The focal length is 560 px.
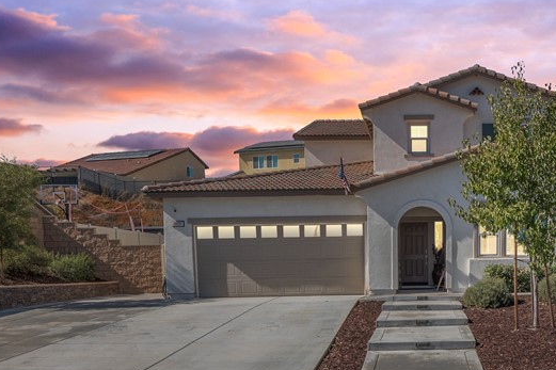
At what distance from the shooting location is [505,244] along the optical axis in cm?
1603

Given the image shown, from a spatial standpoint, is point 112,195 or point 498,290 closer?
point 498,290

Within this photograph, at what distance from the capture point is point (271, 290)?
60.7 feet

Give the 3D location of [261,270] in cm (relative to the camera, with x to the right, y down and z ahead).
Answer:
(-44, 283, 1862)

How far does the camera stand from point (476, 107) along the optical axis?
792 inches

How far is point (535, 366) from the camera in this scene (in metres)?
8.24

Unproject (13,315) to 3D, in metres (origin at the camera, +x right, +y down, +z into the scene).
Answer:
(-6.98, 3.60, 16.43)

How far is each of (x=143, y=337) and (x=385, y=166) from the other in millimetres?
11179

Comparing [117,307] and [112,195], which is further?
[112,195]

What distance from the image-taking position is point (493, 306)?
12757 millimetres

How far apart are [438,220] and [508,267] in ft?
12.9

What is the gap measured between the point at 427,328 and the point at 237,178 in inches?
428

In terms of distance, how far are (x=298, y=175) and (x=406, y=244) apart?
4.64 metres

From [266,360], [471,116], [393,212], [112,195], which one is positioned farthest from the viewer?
[112,195]

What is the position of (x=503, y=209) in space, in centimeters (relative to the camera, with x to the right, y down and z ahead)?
(424, 44, 999)

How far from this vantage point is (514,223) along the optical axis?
32.4ft

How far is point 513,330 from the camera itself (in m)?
10.3

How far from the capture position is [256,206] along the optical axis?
18774mm

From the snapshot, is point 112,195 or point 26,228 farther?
point 112,195

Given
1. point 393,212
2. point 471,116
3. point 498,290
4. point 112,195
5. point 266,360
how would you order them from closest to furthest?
point 266,360
point 498,290
point 393,212
point 471,116
point 112,195

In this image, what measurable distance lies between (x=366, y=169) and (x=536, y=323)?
41.6ft

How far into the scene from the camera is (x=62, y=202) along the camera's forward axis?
4348 centimetres

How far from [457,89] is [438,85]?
0.86 meters
